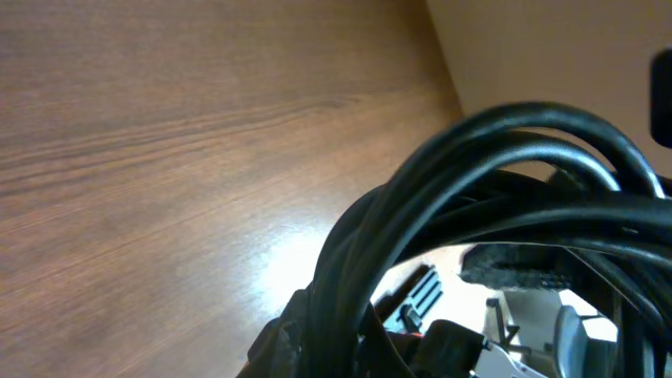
Question: Which object lies further away from the lens, the surface at (638, 137) or the surface at (114, 287)? Answer in JSON.
Answer: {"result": "surface at (638, 137)"}

Question: Say which is more distant from the camera: the surface at (171, 150) or the surface at (224, 57). Answer in JSON.
Answer: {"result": "surface at (224, 57)"}

Question: Checking: how far is the surface at (422, 216) from my camera right now (mm)? Answer in JSON.
Answer: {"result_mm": 74}

Question: closer one? the surface at (150, 264) / the surface at (538, 237)
Answer in JSON.
Answer: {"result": "surface at (538, 237)"}

Question: Distance, the surface at (538, 237) to the surface at (150, 264) (mm)? Answer in JSON.
Answer: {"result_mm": 344}

Question: I'd like to know the distance between the surface at (171, 150) and the surface at (638, 137). [mm] Answer in JSON.
Answer: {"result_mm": 780}

